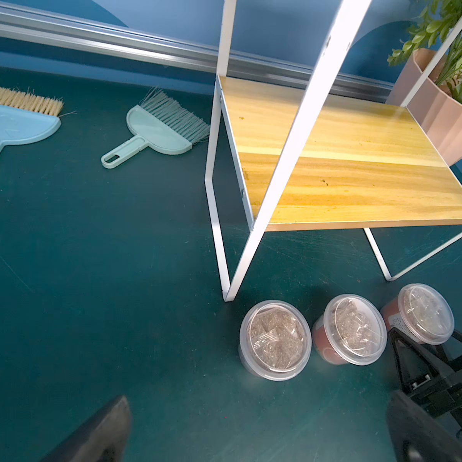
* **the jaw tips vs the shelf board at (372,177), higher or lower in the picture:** Lower.
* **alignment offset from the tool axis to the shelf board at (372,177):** Right by 124 mm / up by 26 mm.
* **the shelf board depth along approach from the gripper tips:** 220 mm.
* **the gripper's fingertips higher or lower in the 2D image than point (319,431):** Higher.
